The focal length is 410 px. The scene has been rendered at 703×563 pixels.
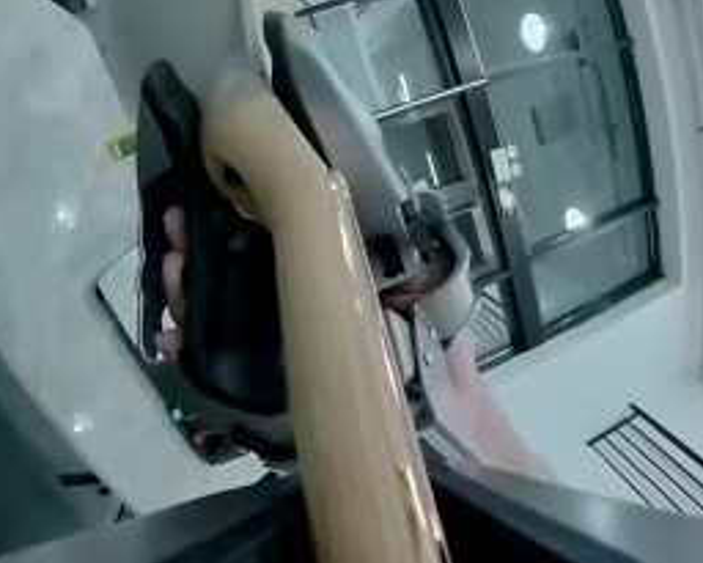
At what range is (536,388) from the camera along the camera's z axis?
12.187 ft

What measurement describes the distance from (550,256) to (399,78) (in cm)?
219.9

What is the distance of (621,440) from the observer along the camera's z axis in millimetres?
3690

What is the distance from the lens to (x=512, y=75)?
10.580 feet

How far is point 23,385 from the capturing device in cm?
33.3

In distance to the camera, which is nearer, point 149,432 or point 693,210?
point 149,432

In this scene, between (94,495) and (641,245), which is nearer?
(94,495)

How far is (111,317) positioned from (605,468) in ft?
14.825

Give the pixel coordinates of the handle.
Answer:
(344,427)

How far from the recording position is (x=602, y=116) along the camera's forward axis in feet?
11.392

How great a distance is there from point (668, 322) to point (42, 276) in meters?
5.089

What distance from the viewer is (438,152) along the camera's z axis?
3288 millimetres

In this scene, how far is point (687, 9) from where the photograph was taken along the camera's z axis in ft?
8.549

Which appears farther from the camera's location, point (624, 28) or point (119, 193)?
point (624, 28)

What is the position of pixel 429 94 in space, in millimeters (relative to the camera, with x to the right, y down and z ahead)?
(625, -1527, 3151)

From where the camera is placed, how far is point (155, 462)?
490 millimetres

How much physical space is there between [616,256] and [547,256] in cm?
92.3

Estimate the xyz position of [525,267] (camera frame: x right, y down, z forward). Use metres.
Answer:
(1.622, -0.125, 3.655)
